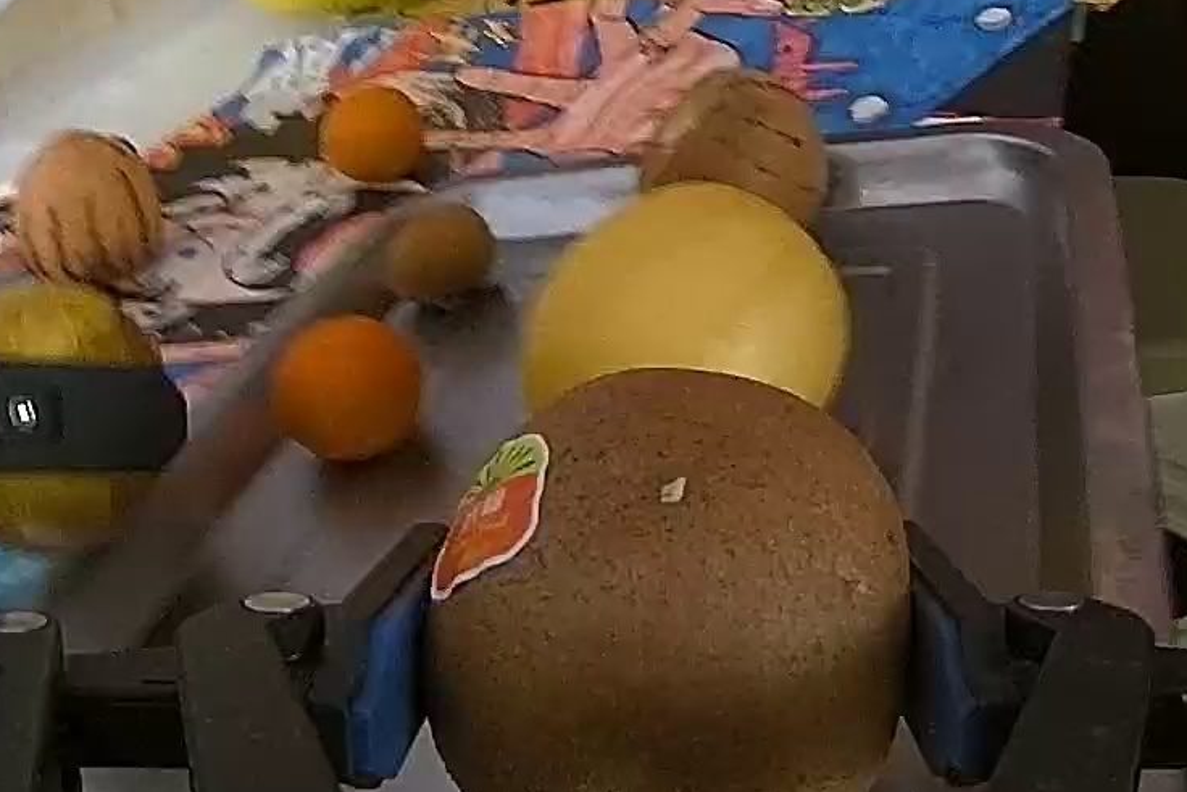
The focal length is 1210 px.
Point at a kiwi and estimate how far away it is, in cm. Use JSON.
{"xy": [673, 687], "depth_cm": 9.9}
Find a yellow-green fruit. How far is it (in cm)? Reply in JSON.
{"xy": [700, 279], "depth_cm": 20.2}
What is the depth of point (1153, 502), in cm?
18.0
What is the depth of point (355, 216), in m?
0.382
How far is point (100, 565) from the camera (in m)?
0.225
